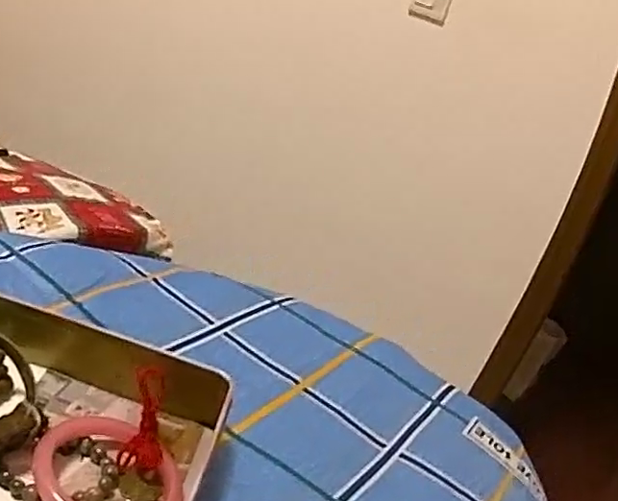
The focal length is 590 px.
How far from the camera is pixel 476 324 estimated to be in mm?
1363

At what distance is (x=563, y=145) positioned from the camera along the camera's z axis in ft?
3.980

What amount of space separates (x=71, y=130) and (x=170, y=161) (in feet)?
1.251

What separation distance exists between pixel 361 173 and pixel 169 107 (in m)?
0.557

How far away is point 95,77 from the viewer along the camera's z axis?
163.9cm

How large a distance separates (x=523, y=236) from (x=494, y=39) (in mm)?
438

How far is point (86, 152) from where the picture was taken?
170.7 cm

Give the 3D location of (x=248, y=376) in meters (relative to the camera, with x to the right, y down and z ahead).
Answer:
(-0.041, 0.086, 0.394)

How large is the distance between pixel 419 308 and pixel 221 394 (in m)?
1.141

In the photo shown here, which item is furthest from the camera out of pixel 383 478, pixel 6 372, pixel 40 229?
pixel 40 229

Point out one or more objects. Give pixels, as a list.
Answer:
- pink bangle (108, 485)

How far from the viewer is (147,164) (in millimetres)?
1632

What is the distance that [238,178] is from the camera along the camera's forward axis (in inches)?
60.35

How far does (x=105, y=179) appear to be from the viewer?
1697mm

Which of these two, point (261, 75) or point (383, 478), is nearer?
point (383, 478)

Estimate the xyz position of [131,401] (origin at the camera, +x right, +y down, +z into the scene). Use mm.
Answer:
(-105, 89, 328)

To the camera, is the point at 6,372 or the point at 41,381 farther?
the point at 41,381

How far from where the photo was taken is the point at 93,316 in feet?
1.288
